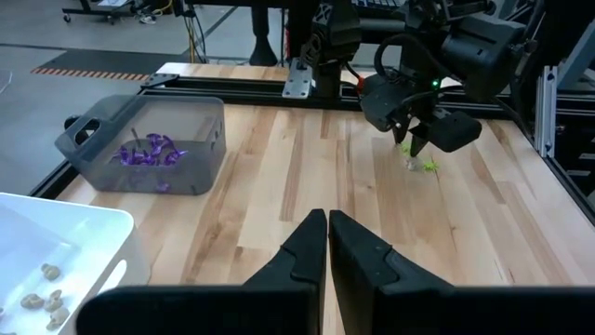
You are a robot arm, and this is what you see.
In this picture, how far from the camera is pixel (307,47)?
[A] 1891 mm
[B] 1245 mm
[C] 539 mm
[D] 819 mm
[C] 539 mm
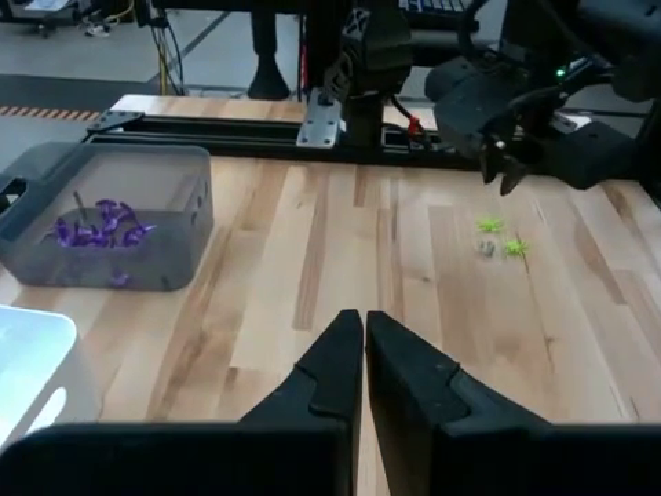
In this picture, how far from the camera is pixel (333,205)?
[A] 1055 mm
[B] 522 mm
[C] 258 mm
[B] 522 mm
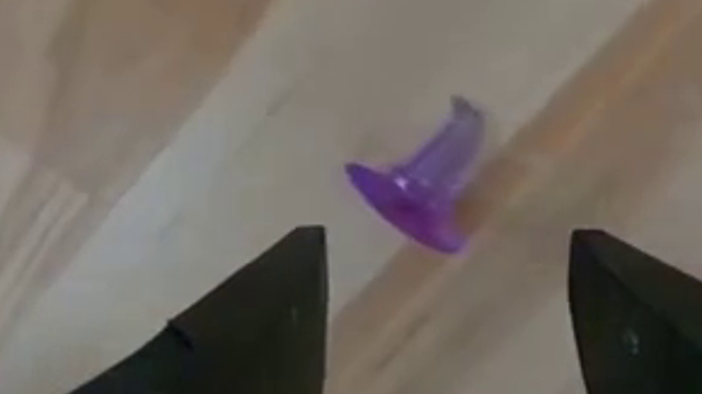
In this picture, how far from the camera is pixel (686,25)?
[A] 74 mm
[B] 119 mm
[B] 119 mm
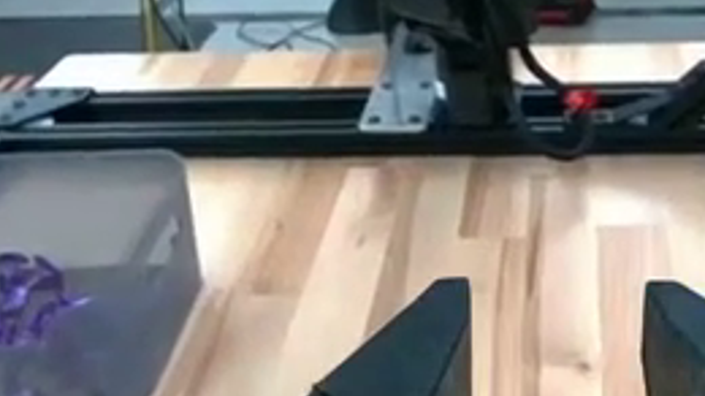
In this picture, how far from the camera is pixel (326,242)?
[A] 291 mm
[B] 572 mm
[B] 572 mm
